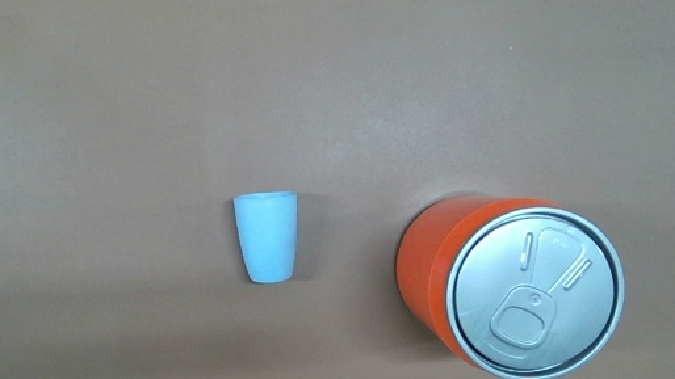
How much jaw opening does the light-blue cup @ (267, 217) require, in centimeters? 7.1cm.
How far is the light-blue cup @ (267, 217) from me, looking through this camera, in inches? 23.7in.
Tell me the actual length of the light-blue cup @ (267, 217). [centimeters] 11.1cm.
